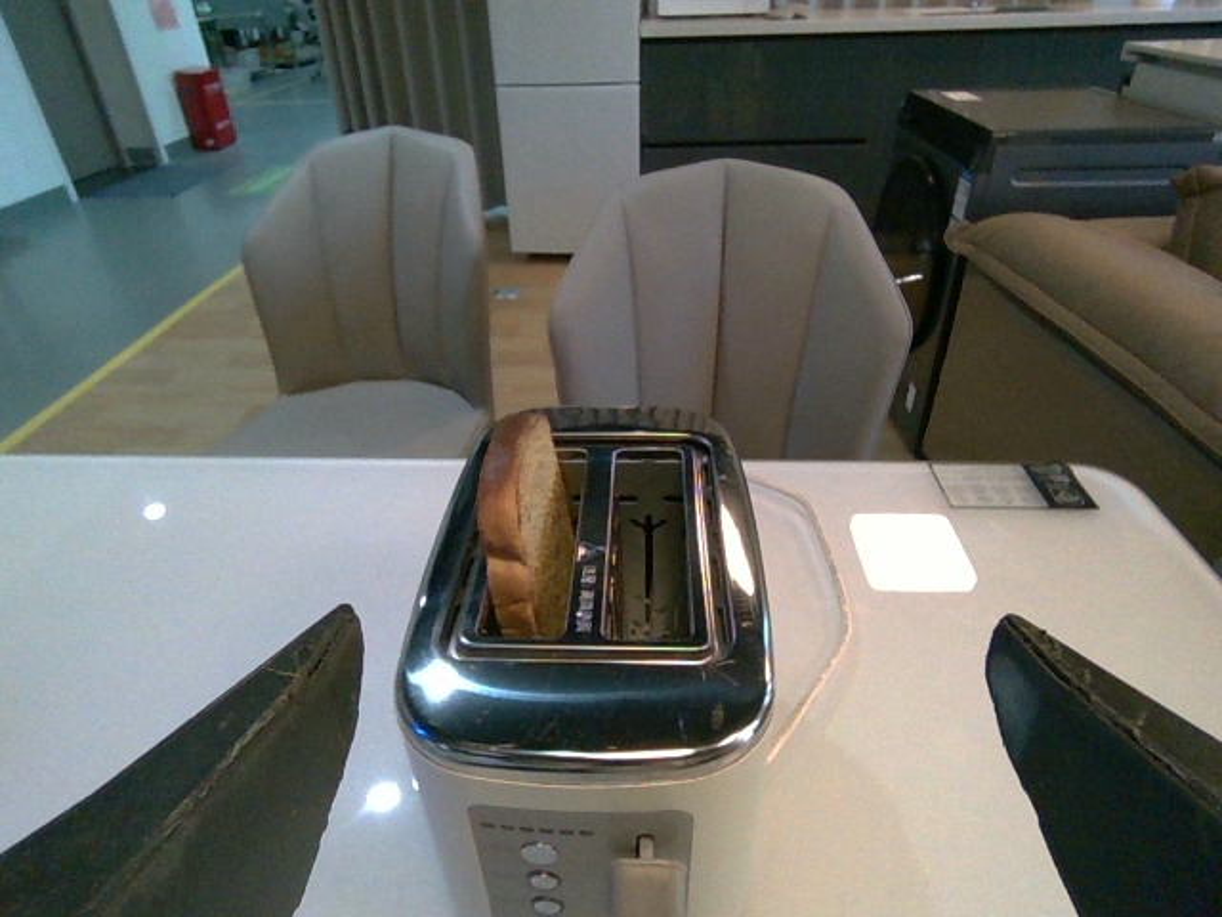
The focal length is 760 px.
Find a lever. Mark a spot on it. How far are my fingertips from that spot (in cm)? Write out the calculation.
Where the fingertips would meet: pixel (671, 638), depth ≈ 10.0 cm
Lever: pixel (648, 889), depth ≈ 30.4 cm
Ahead = object depth − fingertip depth = 30.4 − 10.0 = 20.4 cm
Right of the fingertips ≈ 0.7 cm
Down from the fingertips ≈ 14.7 cm
Distance = √(ahead² + right² + down²) = √(20.4² + 0.7² + 14.7²) = 25.2 cm
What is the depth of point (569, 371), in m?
1.062
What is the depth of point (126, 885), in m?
0.058
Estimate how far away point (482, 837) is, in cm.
29.3
